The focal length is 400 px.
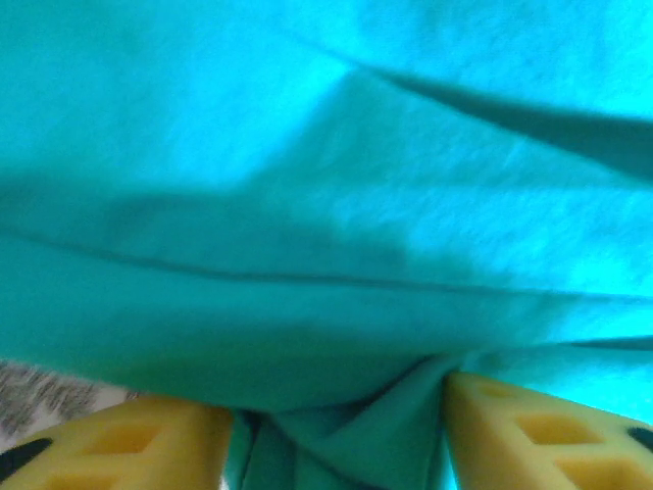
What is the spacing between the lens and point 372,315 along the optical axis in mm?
86

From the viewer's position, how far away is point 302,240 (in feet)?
0.283

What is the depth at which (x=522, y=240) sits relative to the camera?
0.288ft

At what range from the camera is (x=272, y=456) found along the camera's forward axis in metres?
0.087

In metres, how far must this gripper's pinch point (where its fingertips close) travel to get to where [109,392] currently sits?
0.057

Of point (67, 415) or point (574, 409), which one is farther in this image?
point (67, 415)

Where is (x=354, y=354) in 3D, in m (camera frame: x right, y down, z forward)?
(0.005, 0.023, 0.085)

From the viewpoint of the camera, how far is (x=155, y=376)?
8.2cm

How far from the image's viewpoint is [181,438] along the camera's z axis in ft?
0.222

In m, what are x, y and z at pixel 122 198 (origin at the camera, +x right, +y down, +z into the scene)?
(-0.043, -0.010, 0.082)

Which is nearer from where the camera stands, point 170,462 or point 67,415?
point 170,462

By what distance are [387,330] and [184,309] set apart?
0.140ft

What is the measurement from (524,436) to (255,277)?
2.28 inches

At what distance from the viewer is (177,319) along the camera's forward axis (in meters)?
0.081

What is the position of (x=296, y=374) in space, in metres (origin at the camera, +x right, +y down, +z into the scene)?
(-0.007, 0.027, 0.085)

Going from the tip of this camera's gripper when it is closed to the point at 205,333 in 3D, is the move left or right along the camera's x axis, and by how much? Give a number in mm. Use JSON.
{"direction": "left", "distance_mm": 27}

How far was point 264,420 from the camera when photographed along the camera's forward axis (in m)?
0.089

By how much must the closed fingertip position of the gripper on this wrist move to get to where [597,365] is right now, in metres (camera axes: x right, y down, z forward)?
(0.062, -0.005, 0.001)

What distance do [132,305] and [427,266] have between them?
6.3 cm

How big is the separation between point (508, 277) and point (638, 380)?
0.138ft

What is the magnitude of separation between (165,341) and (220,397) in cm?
1.6

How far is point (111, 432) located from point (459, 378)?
69 millimetres

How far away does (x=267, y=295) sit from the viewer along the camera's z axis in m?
0.085
